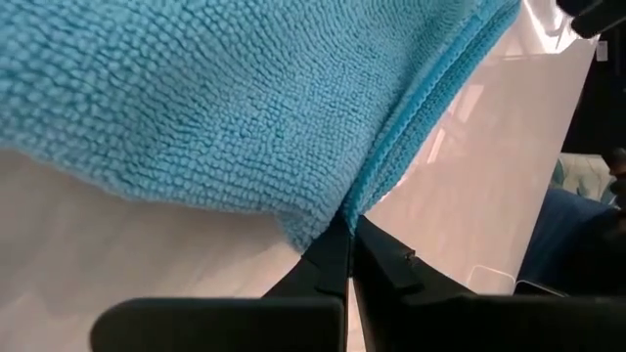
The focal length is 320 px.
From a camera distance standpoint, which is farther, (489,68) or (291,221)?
(489,68)

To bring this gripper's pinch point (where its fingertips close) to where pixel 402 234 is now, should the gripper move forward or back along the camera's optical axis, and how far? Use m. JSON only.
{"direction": "forward", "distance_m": 0.048}

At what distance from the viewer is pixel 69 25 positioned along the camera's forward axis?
6.1 centimetres

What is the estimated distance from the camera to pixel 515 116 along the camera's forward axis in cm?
23.3

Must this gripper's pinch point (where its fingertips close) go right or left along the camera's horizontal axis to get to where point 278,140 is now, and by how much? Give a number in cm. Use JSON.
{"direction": "left", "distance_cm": 2.1}

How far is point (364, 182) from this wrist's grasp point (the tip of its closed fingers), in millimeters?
19

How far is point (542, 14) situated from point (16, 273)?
311 millimetres

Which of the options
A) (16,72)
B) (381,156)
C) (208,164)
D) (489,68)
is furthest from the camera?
(489,68)

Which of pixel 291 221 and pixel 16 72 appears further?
pixel 291 221

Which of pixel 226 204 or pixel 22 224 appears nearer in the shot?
pixel 22 224

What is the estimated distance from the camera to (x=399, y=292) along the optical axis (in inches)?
2.28

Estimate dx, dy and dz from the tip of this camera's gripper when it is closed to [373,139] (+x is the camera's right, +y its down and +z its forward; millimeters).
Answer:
(11, -34, 7)

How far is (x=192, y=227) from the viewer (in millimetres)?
85

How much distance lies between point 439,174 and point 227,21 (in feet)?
0.440

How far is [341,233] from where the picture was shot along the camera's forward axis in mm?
88

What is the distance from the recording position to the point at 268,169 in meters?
0.092

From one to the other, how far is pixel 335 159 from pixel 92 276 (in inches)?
2.83

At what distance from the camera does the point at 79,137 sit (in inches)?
2.54

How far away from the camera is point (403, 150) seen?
0.407ft

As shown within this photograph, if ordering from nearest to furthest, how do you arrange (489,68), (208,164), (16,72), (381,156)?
(16,72), (208,164), (381,156), (489,68)

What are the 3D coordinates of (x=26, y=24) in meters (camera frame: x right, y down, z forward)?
(-0.053, -0.028, 0.058)

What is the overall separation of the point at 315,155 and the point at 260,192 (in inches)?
0.85

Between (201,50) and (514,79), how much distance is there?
221 millimetres

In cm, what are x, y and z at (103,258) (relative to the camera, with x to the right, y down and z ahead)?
(-4.9, 1.8, 7.2)

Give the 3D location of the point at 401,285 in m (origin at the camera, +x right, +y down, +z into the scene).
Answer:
(0.016, 0.020, 0.061)

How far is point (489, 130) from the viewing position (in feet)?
0.673
